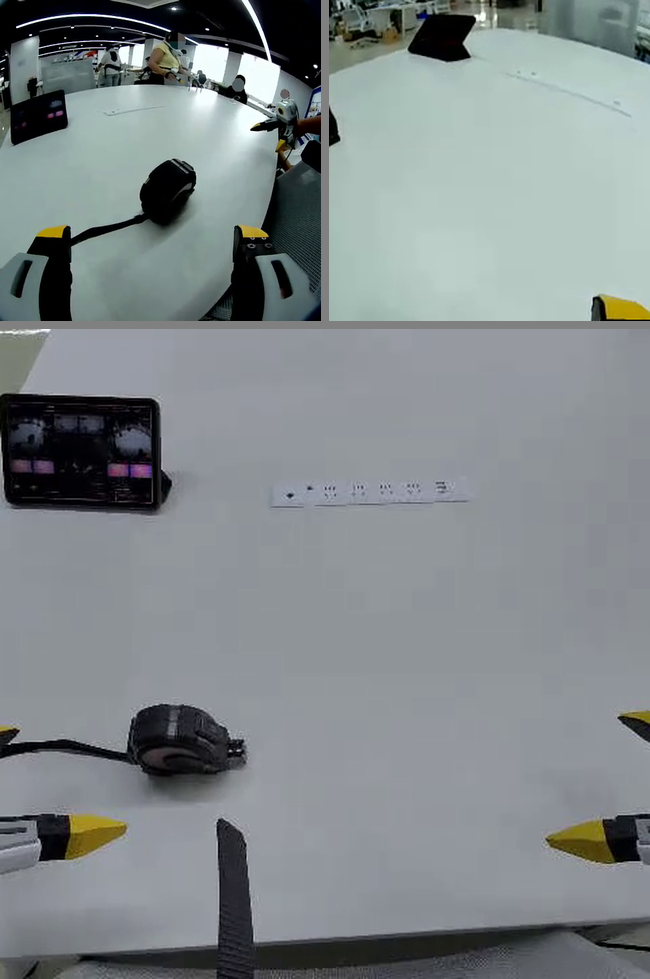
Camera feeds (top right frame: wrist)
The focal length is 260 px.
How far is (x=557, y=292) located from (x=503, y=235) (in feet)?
0.239

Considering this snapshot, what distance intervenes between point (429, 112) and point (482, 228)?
0.246 meters

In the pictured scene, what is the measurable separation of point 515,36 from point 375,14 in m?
4.265

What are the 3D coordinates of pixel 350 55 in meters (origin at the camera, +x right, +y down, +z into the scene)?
(-2.060, -1.660, 3.414)

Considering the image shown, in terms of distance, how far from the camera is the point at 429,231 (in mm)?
234

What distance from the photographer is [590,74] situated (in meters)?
0.635

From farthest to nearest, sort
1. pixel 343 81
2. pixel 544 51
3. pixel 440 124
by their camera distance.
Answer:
pixel 544 51
pixel 343 81
pixel 440 124

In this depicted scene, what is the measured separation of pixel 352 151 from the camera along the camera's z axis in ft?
1.081

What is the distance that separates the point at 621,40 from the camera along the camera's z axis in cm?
98.6

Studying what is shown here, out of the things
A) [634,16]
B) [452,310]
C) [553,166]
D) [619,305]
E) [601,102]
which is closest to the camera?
[619,305]

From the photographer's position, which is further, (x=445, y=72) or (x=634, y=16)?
(x=634, y=16)

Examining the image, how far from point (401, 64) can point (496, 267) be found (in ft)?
2.035

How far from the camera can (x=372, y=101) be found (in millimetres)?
459

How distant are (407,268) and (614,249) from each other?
0.627ft

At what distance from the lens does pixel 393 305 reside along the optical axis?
0.562ft

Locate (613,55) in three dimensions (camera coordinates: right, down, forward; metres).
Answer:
(0.481, -0.389, 0.862)

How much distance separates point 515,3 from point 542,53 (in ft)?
18.091

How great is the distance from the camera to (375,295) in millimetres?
176

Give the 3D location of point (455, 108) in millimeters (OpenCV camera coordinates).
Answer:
(-56, -86, 433)

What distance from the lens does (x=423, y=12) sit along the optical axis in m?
4.473

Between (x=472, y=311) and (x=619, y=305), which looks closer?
(x=619, y=305)

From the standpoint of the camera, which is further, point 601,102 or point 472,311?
point 601,102

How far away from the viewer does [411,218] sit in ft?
0.804
